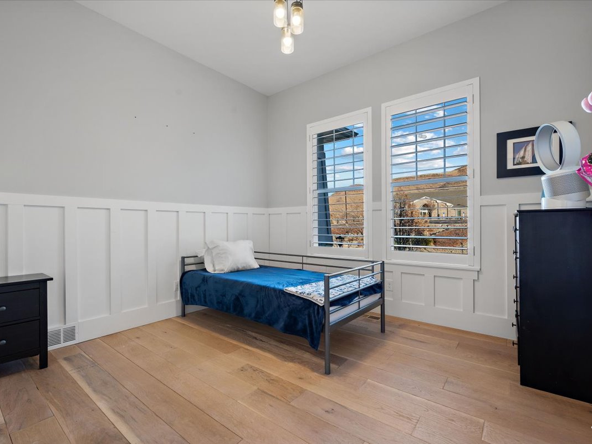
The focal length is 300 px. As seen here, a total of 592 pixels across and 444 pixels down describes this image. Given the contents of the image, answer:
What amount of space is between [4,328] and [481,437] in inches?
108

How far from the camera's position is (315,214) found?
3770 millimetres

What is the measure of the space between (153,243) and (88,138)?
110 cm

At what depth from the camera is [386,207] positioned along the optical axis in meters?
3.19

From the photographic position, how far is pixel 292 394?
5.63ft

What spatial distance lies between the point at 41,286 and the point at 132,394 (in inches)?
39.8

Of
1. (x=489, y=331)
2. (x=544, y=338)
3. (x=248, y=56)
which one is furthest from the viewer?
(x=248, y=56)

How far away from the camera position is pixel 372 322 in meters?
3.01

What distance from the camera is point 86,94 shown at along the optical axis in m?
2.51

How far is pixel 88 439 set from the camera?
1332 millimetres

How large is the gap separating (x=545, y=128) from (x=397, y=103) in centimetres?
147

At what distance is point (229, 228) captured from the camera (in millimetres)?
3734

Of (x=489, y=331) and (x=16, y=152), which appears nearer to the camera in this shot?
(x=16, y=152)

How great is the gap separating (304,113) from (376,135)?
1.09 m

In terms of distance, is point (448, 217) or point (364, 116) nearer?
point (448, 217)

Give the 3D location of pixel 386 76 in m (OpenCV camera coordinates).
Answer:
(0.95, -1.54, 3.21)

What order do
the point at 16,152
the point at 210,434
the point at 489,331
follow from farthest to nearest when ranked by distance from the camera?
1. the point at 489,331
2. the point at 16,152
3. the point at 210,434

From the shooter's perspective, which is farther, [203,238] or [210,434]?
[203,238]

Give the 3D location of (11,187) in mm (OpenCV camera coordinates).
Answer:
(-2120, -256, 2129)

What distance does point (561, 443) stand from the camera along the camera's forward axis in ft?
4.50

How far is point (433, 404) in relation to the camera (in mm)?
1651

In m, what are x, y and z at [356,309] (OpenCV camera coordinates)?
(0.47, 0.68, 2.36)

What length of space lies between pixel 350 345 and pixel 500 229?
1.60 m
